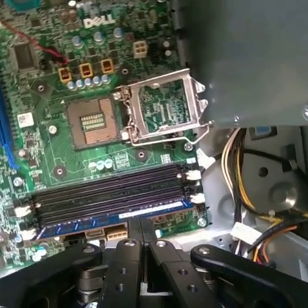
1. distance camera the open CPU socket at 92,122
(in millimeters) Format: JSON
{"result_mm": 227}
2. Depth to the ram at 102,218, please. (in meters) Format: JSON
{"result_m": 0.219}
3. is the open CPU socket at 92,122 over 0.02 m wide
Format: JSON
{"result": true}
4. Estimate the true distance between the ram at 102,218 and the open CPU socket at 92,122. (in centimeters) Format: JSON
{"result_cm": 8.5}
